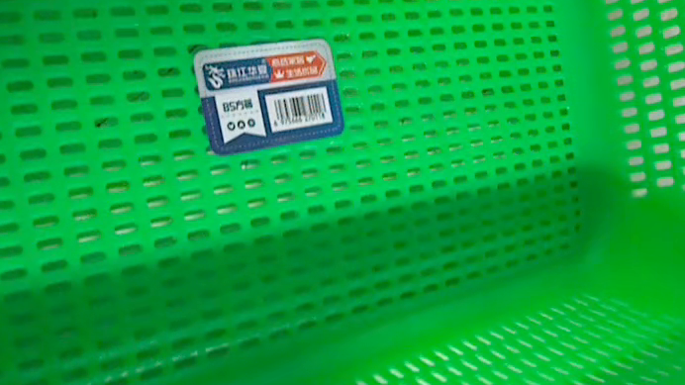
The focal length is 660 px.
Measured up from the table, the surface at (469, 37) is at 0.0 centimetres.
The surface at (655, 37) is 3.2 centimetres above the table.
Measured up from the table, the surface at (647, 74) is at 2.7 centimetres.
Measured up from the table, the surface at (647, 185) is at 2.1 centimetres.
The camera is 22.6 centimetres above the table.
